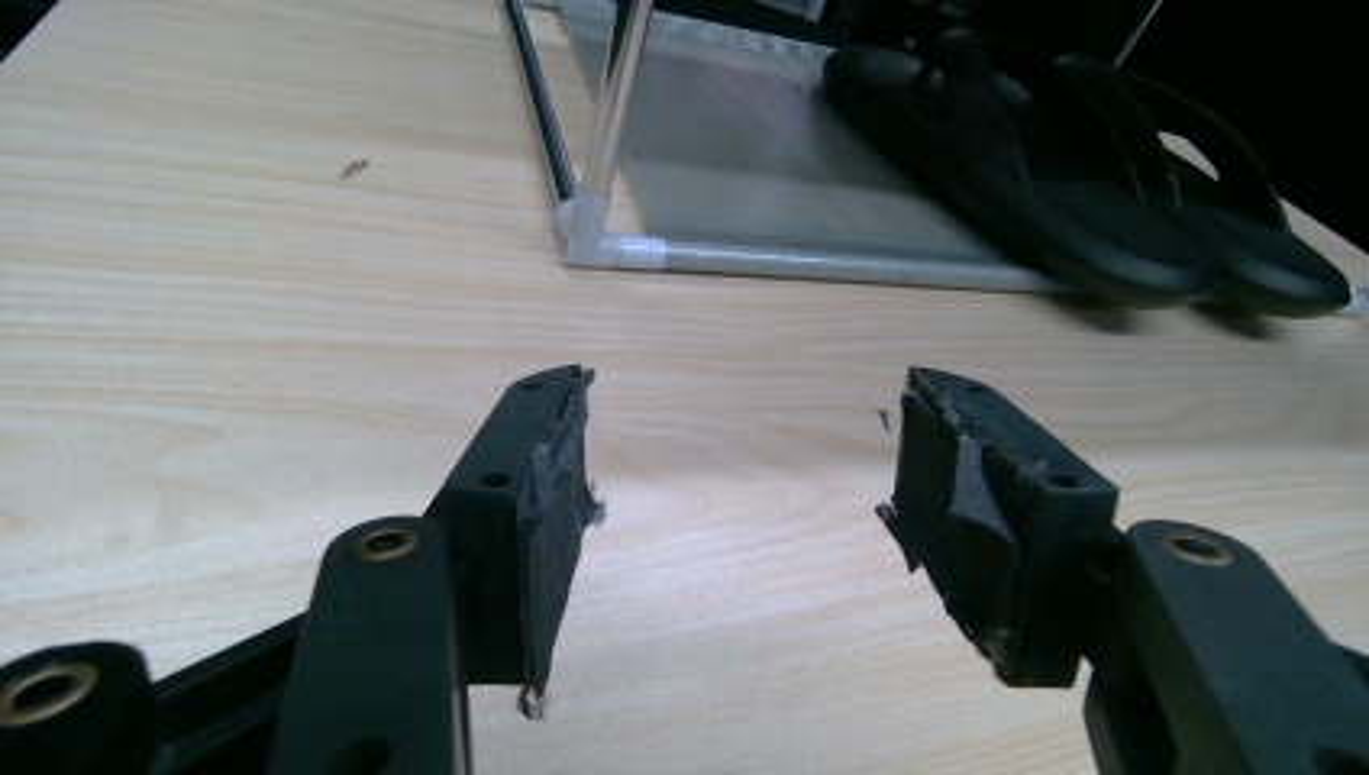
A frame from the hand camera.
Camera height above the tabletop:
5.7 inches
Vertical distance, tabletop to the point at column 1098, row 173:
1.4 inches
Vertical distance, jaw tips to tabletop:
2.6 inches
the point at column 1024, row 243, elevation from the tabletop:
0.7 inches
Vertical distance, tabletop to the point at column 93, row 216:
0.0 inches
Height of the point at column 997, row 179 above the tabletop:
1.3 inches
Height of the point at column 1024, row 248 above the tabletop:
0.6 inches
